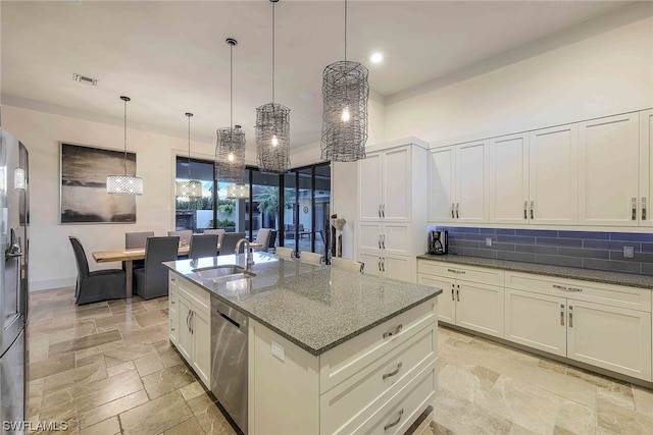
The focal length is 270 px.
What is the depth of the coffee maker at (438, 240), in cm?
364.6
